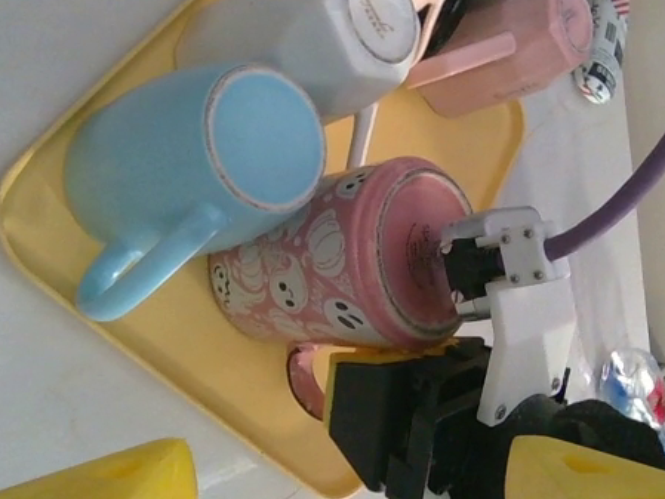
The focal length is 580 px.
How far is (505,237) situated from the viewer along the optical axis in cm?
20.7

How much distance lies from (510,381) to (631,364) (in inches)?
19.38

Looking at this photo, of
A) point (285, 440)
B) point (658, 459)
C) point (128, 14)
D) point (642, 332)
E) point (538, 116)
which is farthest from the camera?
point (642, 332)

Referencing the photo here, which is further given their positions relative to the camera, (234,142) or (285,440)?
(285,440)

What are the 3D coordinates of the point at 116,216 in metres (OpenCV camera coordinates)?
(-0.092, -0.014, 0.249)

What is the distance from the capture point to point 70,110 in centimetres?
26.5

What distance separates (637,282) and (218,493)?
1.979 feet

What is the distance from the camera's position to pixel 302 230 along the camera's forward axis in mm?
243

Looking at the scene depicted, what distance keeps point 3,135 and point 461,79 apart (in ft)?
0.976

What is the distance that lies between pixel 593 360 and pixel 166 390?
490 millimetres

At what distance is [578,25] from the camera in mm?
392

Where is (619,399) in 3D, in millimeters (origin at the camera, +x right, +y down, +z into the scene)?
(306, 159, 612)

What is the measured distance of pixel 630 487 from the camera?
2.80 inches

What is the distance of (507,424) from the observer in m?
0.212

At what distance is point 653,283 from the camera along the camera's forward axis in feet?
2.549

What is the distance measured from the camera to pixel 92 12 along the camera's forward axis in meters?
0.283

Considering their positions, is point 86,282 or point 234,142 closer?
point 234,142
